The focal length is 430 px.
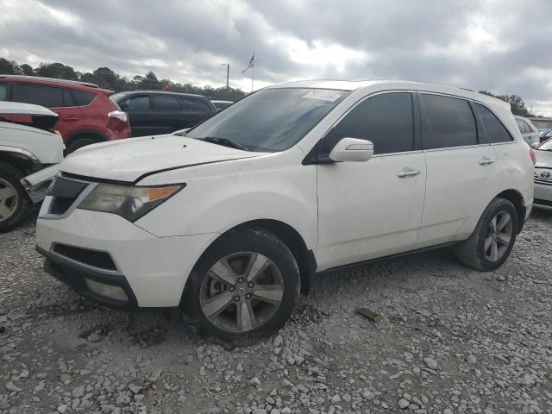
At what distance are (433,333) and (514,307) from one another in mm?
1025

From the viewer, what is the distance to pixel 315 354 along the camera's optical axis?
270 centimetres

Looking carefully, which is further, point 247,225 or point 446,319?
point 446,319

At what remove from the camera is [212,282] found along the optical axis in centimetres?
255

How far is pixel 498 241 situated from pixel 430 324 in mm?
1660

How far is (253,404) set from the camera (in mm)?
2250

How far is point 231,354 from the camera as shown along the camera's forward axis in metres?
2.62

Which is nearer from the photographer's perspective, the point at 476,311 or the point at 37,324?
the point at 37,324

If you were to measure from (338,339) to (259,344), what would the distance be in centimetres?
55

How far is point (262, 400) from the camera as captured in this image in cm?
228

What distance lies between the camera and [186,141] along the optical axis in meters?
3.24

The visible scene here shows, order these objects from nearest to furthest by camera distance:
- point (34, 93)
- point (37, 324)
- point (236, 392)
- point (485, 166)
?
point (236, 392), point (37, 324), point (485, 166), point (34, 93)

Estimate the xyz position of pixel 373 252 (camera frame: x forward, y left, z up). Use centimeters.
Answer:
(327, -74, -34)

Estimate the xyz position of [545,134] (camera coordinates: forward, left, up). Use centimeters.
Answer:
(1877, -1175, 318)

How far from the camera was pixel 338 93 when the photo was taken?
125 inches

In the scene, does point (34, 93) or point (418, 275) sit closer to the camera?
point (418, 275)

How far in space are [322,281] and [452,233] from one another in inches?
48.8

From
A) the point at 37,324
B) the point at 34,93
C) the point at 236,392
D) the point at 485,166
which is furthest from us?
the point at 34,93

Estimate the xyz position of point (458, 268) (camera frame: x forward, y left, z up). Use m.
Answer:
(4.34, -1.84, -0.62)

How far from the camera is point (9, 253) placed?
13.0 ft

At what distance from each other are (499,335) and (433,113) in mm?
1828

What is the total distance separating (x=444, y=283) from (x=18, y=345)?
340 cm

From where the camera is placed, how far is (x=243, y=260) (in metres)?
2.62
